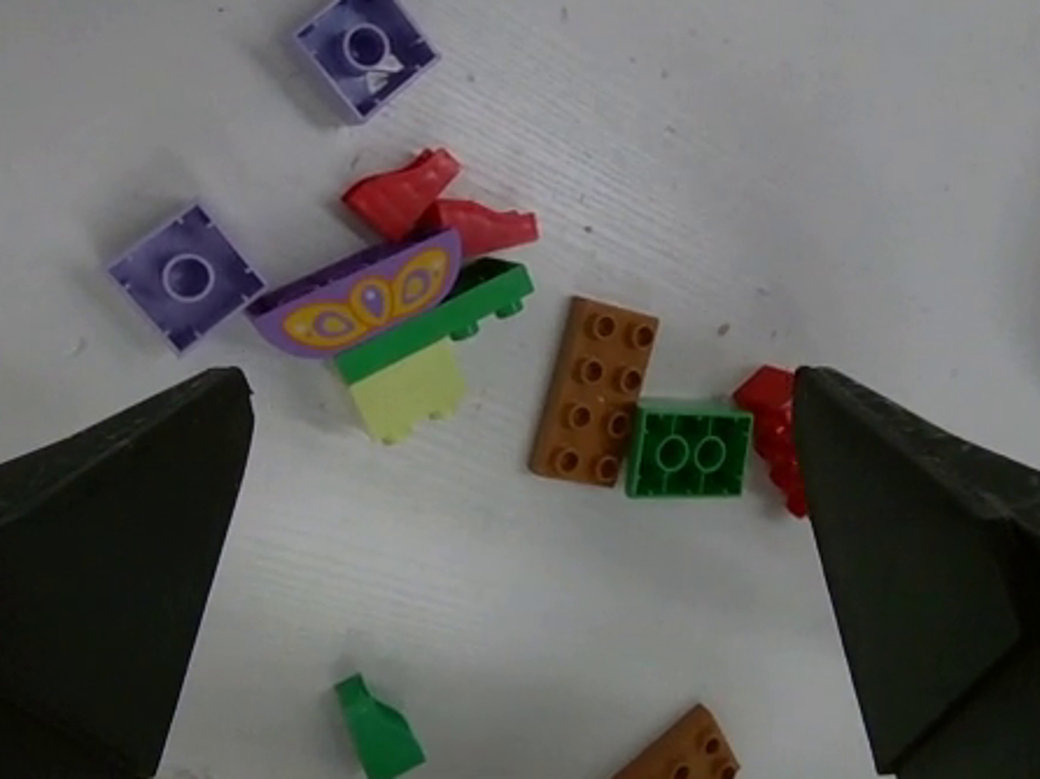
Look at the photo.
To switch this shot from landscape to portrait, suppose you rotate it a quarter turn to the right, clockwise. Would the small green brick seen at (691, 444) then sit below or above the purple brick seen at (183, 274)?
below
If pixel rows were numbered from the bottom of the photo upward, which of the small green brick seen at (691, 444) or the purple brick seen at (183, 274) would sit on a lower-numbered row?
the small green brick
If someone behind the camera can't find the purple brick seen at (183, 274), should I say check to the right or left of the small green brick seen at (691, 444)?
left
